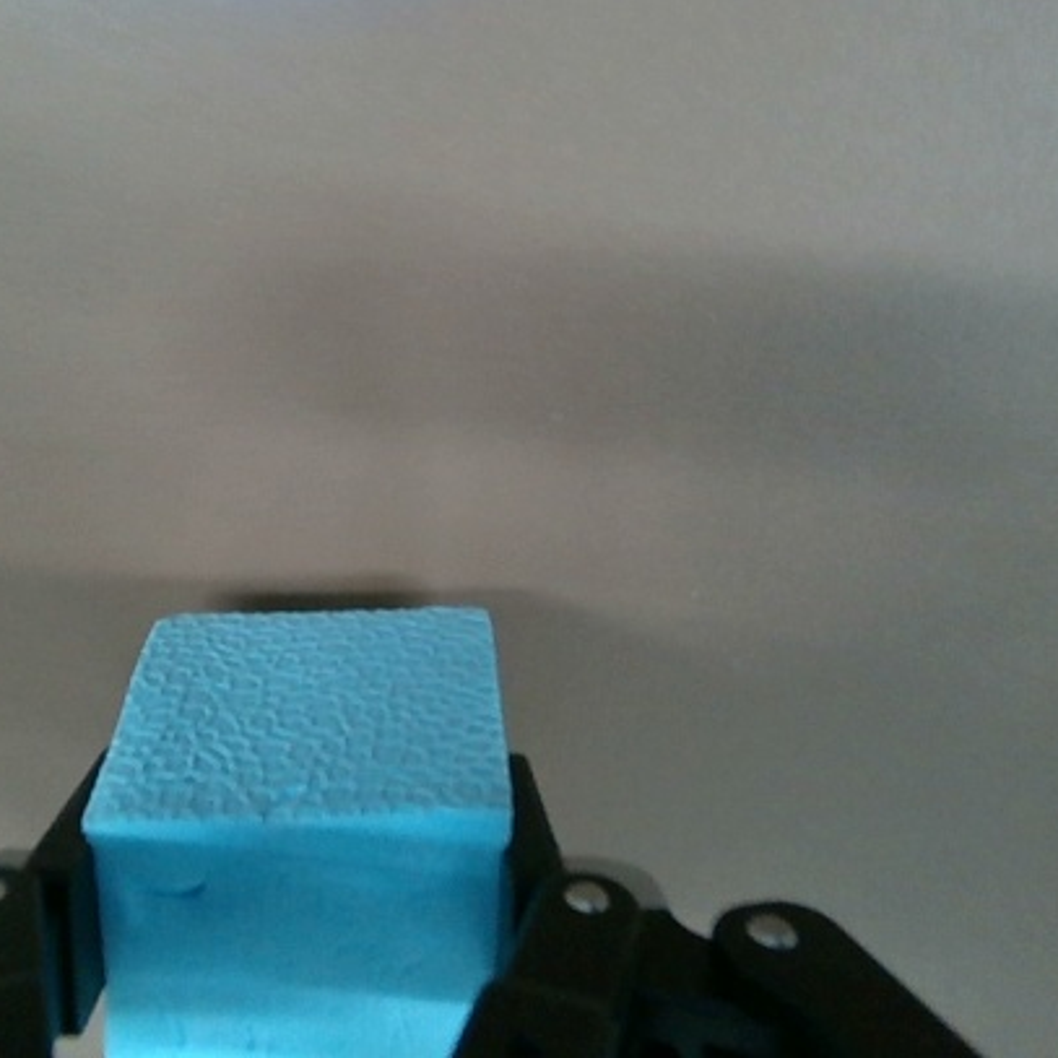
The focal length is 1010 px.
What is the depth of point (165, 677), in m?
0.159
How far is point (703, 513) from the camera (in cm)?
19.5
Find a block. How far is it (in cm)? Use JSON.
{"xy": [302, 809], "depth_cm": 12.4}
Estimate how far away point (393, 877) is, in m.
0.124
